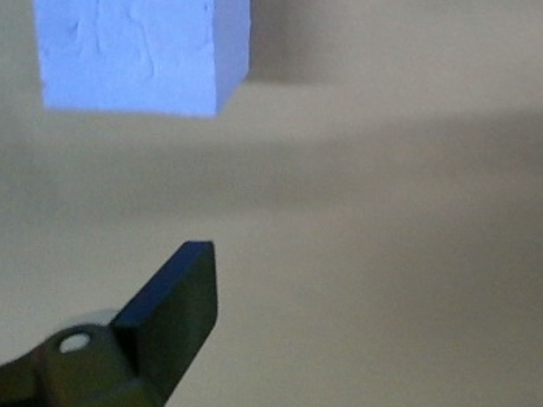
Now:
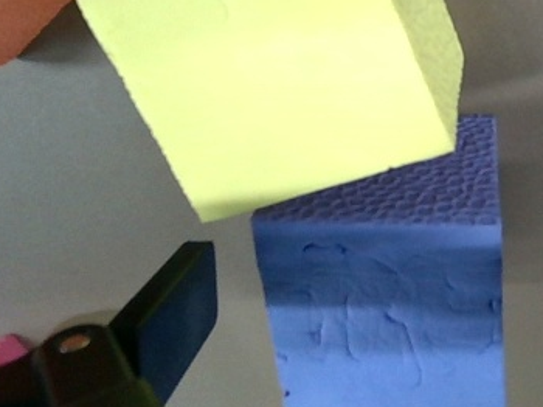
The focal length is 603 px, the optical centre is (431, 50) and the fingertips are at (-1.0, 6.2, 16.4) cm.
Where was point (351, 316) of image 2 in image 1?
[101, 14]
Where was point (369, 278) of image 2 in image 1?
out of view
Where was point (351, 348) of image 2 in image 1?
[100, 44]
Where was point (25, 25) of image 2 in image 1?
out of view
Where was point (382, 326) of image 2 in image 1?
[124, 25]
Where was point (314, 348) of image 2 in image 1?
[71, 43]
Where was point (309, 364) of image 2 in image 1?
[66, 58]
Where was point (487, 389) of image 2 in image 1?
[203, 82]
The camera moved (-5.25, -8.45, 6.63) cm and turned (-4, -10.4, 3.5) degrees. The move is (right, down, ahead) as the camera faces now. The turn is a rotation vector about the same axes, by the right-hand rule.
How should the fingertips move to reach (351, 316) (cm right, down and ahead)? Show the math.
In image 1: (101, 14)
Lens distortion: small
Without the rotation = (101, 14) rotated by (4, 10.4, -3.5) degrees = (228, -9)
Parallax in y = -9 - 316 = -325 px
Pixels from centre = -9 - 50 = -59 px
Depth = (focal length * move down - pixels from centre * move ahead) / parallax = (603 * (-8.45) - (-59) * 6.63) / (-325) = (-5095.35 - (-391.17)) / (-325) = -4704.18 / (-325) = 14.5 cm
Right of the camera = (x - centre x) * depth / focal length = (351 - 431) * 14.5 / 603 = -1.9 cm
Down from the camera = (y - centre y) * depth / focal length = (316 - 50) * 14.5 / 603 = 6.4 cm
From the fingertips = (right, down, depth) - fingertips = (-1.9, 6.4, 14.5) - (-1.0, 6.2, 16.4) = (-0.9, 0.2, -1.9) cm
Between the fingers? yes
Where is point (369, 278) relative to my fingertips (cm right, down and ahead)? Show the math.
In image 1: out of view, so can't triangulate
Depth ≈ 14.1 cm
Right of the camera = (x - centre x) * depth / focal length = (369 - 431) * 14.1 / 603 = -1.4 cm
Down from the camera = (y - centre y) * depth / focal length = (278 - 50) * 14.1 / 603 = 5.3 cm
From the fingertips = (right, down, depth) - fingertips = (-1.4, 5.3, 14.1) - (-1.0, 6.2, 16.4) = (-0.4, -0.9, -2.3) cm
Between the fingers? maybe
